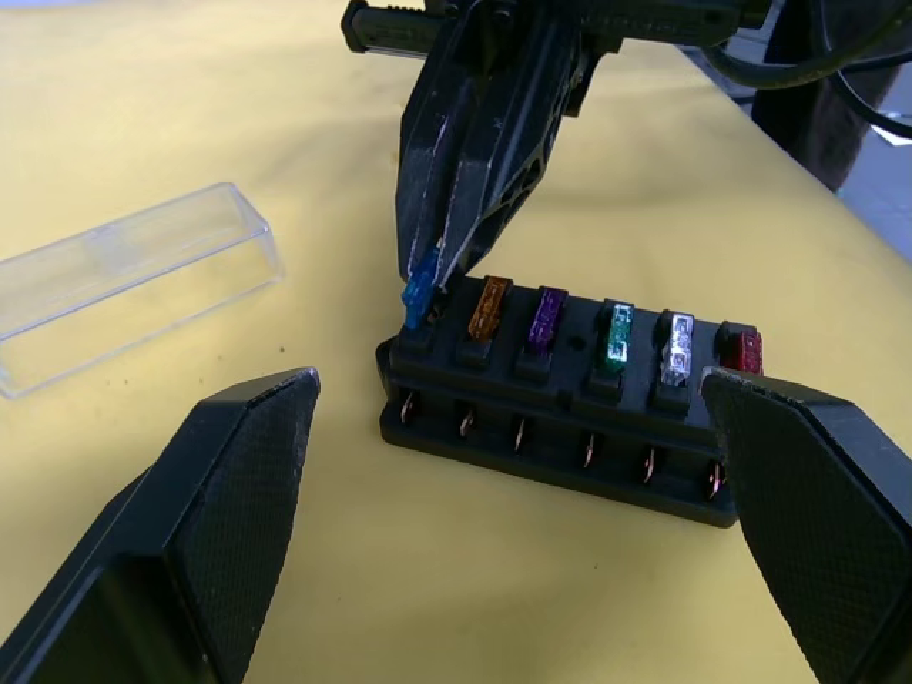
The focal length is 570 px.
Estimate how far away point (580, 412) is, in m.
0.138
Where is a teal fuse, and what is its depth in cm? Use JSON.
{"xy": [616, 341], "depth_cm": 14.0}
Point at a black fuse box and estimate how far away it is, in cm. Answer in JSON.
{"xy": [629, 438], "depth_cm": 13.6}
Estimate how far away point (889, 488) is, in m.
0.062
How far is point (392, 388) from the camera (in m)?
0.153
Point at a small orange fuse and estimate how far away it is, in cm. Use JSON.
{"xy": [486, 319], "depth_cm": 14.6}
